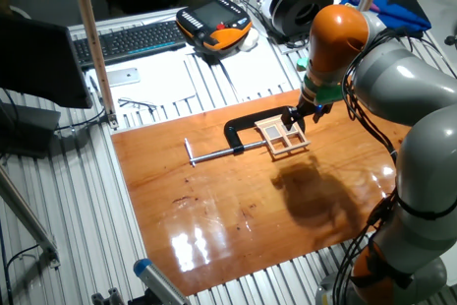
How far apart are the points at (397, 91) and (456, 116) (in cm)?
13.3
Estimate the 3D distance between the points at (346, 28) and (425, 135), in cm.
34.3
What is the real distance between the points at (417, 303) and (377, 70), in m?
0.504
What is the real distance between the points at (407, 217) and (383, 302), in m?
0.219
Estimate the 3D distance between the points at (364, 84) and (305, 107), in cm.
34.5
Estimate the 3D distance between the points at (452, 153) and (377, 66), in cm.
24.7
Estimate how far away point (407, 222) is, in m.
0.855
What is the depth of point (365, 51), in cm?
100.1
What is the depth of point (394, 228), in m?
0.896
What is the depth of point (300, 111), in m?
1.245
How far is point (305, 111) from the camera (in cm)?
125.2
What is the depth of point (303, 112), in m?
1.255
